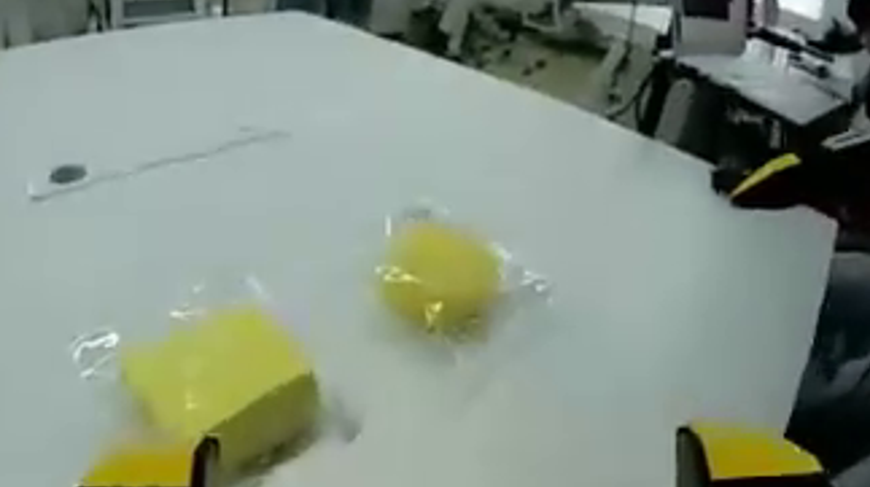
(1) Suppose the robot is aiming for the round yellow silicone block at (443, 270) but is positioned above the square yellow silicone block at (232, 378) by mistake. To fix this, should it move left or right?
Solution: right
(2) If a depth map placed the round yellow silicone block at (443, 270) at the distance where the square yellow silicone block at (232, 378) really is, would the mapped distance for the round yellow silicone block at (443, 270) be too high or too low?
Solution: too low
(3) If the square yellow silicone block at (232, 378) were pushed to the left in the image, would it end up nearer the photo's centre?
Solution: no
